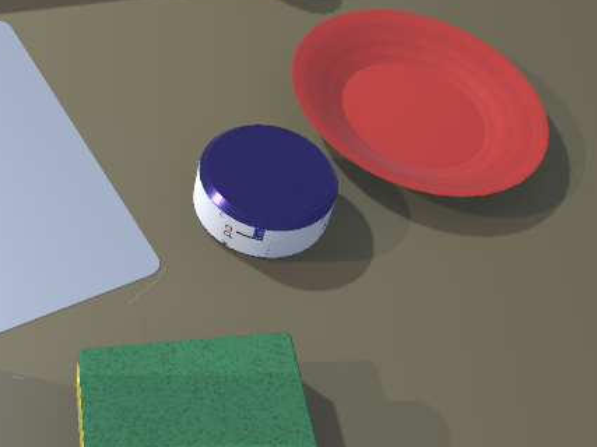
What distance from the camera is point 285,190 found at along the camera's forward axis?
512 mm

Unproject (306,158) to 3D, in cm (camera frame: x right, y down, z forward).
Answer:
(0.5, -4.0, 53.3)

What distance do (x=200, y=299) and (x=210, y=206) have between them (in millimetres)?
54

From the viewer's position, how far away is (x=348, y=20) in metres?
0.66

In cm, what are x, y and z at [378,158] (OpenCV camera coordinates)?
(5.4, -4.4, 58.5)

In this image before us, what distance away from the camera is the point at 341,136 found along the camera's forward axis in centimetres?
58.4

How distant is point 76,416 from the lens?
1.430 feet

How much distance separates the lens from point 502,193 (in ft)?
1.98

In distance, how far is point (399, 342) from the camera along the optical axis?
1.654 feet

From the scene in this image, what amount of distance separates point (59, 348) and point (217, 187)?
0.12 m

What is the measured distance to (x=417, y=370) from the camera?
1.623 ft

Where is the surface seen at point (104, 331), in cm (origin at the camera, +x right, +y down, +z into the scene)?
(-10.3, 5.7, 46.8)

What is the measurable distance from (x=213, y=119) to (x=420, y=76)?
173 mm

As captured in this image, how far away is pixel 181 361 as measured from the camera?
0.43 meters

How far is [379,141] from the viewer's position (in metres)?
0.60
